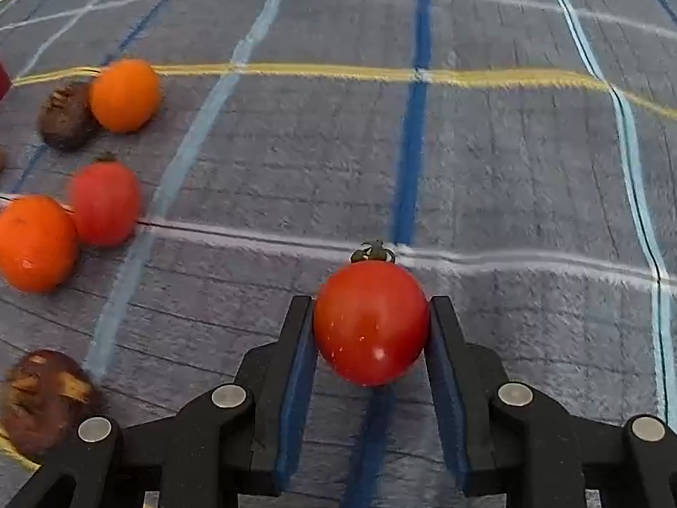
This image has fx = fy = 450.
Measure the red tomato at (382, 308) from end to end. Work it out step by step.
Actual size ≈ 3.0 cm
Edges: (328, 363), (414, 277)
Size in pixels = √((414 - 328)² + (363 - 277)²) = 122 px
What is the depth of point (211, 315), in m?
0.149
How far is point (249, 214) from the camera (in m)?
0.177
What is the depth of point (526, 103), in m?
0.209
